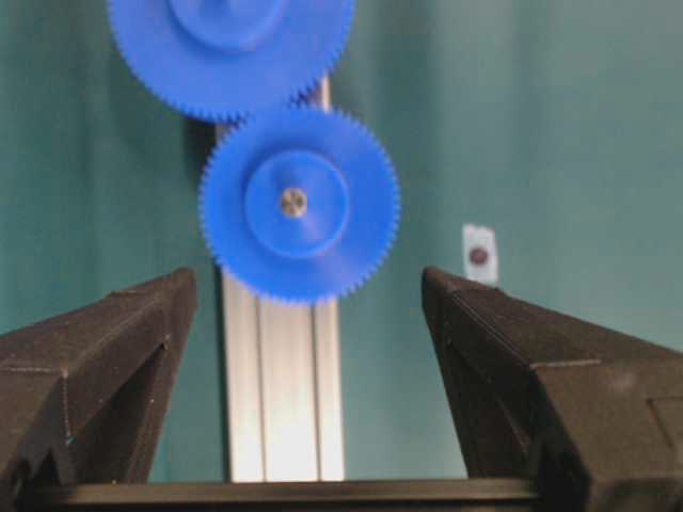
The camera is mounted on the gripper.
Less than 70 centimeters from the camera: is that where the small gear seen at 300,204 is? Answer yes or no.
Yes.
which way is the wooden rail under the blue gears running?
The rail under the gears looks like silvery metal, not wood, and it runs up and down the image.
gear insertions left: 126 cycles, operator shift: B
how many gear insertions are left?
126 cycles
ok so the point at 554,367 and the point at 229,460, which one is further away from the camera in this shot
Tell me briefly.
the point at 229,460
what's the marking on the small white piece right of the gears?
a dark reddish-brown dot
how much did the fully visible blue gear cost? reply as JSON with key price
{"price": "can't tell from the photo"}
